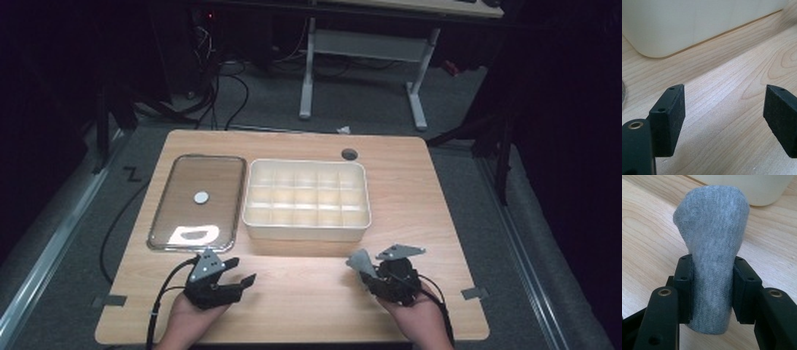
* **the grey sock seen at 712,256 distance to camera (cm):** 8.3
* **lens-to-point 781,262 distance (cm):** 15.5
* **dist the grey sock seen at 712,256 to point 686,286 (cm):** 2.2
* **3D dist point 781,262 to point 623,303 (cm):** 15.2
* **distance point 788,270 to point 628,267 (cm):** 15.3
* **range to point 623,303 (cm):** 13.9
* **camera range gap point 628,267 over point 686,286 (cm):** 7.8
